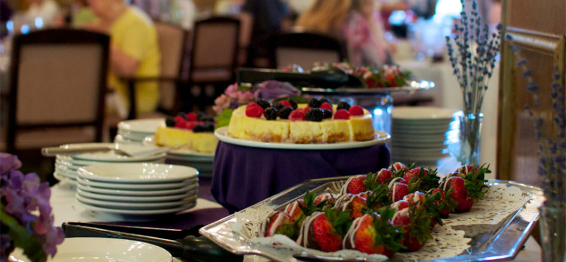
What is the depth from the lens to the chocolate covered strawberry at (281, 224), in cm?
160.3
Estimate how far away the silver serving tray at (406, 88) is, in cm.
226.7
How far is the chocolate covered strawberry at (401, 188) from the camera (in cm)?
172.8
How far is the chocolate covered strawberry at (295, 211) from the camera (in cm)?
164.2
